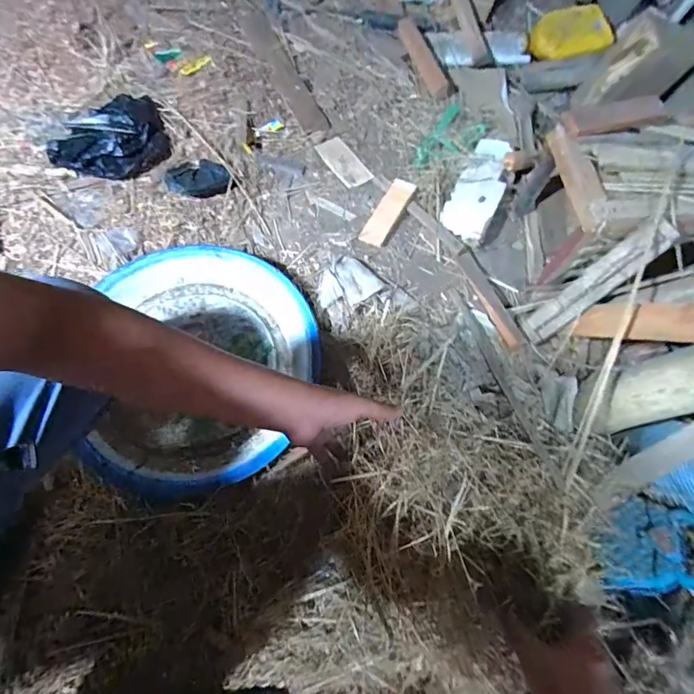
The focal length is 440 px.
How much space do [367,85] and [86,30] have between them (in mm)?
585

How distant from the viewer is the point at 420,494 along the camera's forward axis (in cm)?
54.1

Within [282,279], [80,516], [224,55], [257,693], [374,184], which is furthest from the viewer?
[224,55]

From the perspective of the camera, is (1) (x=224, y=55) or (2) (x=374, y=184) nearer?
(2) (x=374, y=184)

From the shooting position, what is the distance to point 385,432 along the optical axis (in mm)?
580

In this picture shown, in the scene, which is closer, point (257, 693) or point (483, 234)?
point (257, 693)

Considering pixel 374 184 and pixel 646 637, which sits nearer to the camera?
pixel 646 637

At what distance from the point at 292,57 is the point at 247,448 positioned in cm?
86.8

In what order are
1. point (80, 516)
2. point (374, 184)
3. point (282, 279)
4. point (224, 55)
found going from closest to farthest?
point (80, 516) → point (282, 279) → point (374, 184) → point (224, 55)

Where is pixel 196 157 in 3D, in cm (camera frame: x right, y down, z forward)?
(-29.0, -36.4, 84.3)

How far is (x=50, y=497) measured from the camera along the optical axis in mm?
606

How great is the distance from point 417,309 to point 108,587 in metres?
0.609

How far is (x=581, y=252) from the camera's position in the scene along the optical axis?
2.320 ft

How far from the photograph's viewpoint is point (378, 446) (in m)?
0.587

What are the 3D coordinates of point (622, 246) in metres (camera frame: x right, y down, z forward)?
(0.411, -0.150, 0.655)

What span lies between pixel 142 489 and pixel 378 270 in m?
0.507

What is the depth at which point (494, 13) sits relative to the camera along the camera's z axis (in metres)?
1.097

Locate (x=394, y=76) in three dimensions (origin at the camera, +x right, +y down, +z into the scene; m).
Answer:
(0.105, -0.597, 0.969)

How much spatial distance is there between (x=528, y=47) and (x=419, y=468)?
1.006 metres

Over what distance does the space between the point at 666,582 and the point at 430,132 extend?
2.794 feet

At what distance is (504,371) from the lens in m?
0.716

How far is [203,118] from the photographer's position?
859mm

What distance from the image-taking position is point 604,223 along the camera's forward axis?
0.639 metres
